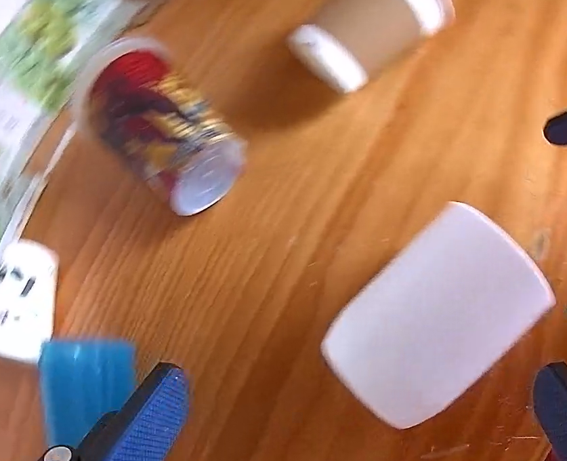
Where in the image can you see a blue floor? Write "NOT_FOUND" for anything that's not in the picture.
NOT_FOUND

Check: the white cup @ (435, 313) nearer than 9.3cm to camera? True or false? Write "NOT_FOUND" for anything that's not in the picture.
False

